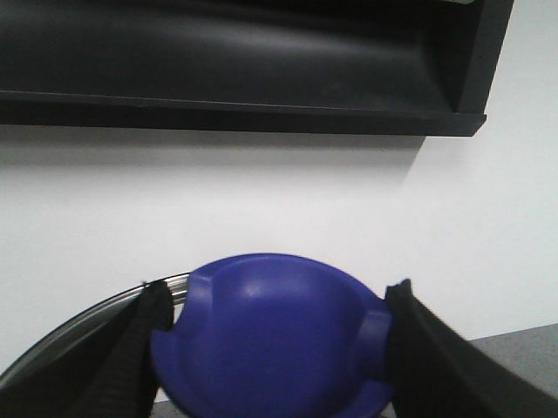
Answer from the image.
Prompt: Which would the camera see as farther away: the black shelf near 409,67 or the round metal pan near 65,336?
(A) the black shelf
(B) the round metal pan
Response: A

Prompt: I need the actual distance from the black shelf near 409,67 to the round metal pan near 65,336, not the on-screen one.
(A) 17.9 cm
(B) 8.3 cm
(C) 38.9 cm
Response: C

